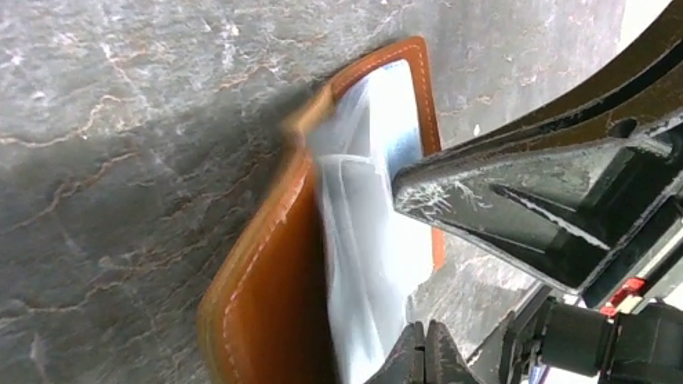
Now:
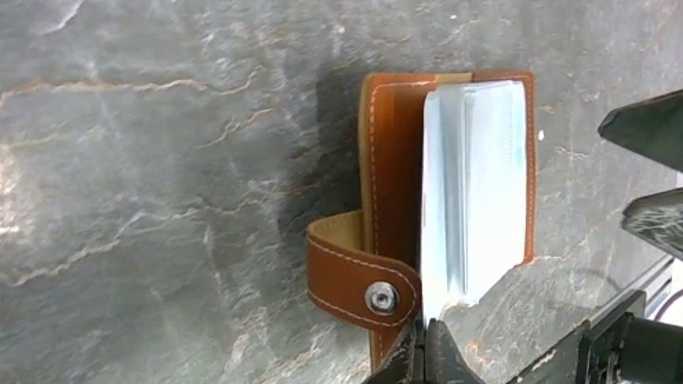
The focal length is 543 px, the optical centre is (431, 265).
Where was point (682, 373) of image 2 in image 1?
[601, 360]
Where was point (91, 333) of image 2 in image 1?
out of view
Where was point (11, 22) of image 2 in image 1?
out of view
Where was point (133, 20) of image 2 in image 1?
out of view
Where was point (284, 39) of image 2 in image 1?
[147, 52]
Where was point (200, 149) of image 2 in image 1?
[13, 232]
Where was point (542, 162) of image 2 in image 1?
hidden
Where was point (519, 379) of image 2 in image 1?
out of view
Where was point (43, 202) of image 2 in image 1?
out of view
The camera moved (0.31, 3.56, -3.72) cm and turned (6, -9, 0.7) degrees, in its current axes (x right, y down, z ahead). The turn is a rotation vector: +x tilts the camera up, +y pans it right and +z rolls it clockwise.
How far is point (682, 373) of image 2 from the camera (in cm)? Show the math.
Match in image 1: (601, 360)
Lens distortion: small
With the camera's turn undone = (601, 360) rotated by (-6, 9, -0.7) degrees = (708, 426)
Shift in y = 426 − 373 = 53 px
Pixels from centre = 426 − 265 = 161 px
Depth = (focal length × move down − pixels from centre × move ahead) / shift = (543 × 3.56 − 161 × (-3.72)) / 53 = (1933.08 − (-598.92)) / 53 = 2532 / 53 = 47.8 cm
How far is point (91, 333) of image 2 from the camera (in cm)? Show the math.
Match in image 1: out of view, so can't triangulate
Depth ≈ 12.5 cm
